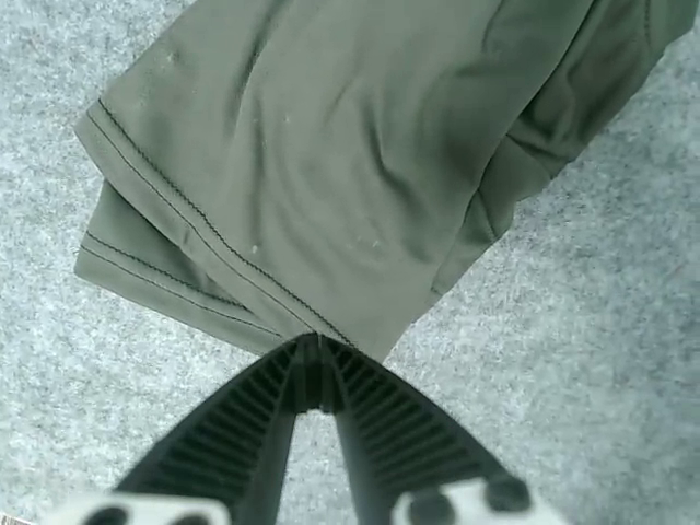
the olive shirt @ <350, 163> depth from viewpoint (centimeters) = 20
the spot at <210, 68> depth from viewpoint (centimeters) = 19
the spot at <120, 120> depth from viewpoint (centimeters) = 19
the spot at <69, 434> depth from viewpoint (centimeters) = 25
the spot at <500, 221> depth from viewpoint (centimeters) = 20
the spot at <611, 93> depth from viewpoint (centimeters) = 18
